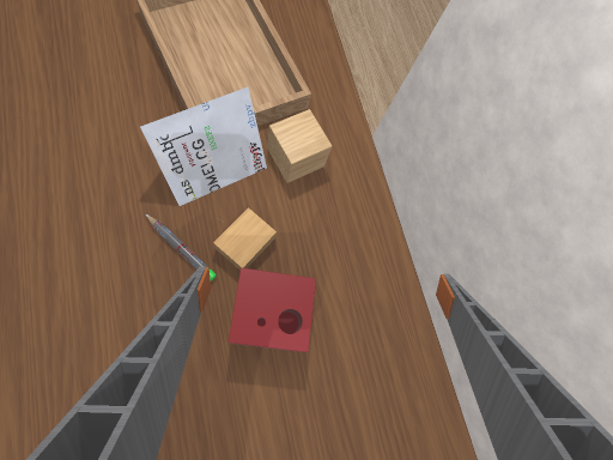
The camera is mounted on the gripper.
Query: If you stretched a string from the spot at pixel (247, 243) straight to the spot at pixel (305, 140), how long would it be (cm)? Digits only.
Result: 13.6
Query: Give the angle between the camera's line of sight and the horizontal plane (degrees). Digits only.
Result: 71
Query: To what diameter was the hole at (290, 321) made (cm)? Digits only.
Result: 2.5
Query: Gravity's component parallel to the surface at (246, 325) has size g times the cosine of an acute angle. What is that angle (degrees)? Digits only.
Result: 90
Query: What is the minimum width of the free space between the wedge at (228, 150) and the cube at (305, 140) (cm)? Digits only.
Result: 1.3
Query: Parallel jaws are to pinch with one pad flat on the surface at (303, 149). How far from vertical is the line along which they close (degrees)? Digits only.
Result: 0
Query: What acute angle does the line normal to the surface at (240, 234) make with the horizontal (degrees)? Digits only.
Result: 90
